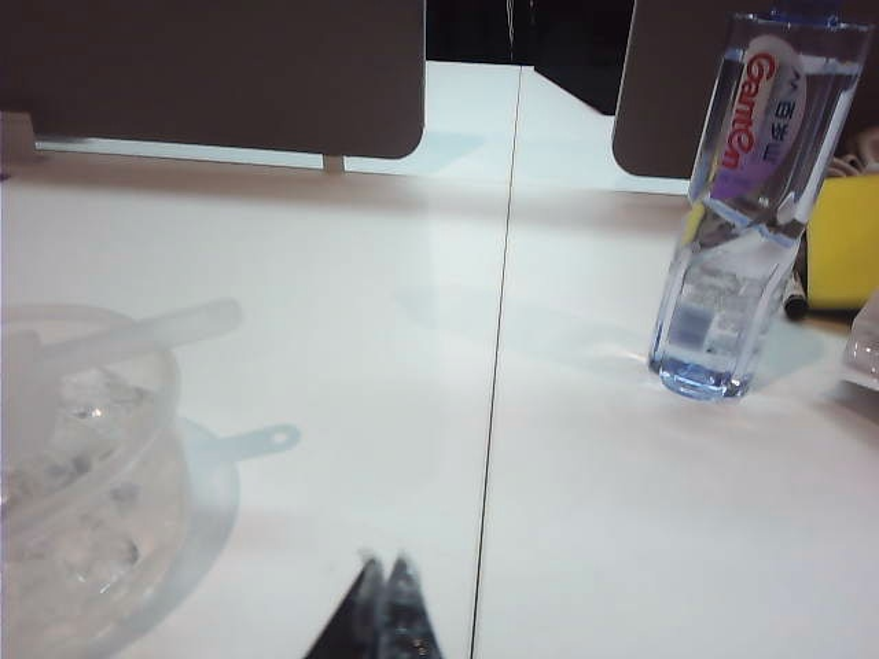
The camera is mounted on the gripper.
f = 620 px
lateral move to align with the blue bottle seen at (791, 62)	right 15.6cm
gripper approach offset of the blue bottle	23.9cm
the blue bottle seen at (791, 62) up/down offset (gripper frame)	up 3.7cm
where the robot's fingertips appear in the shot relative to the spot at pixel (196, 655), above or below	above
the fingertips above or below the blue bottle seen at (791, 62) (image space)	below
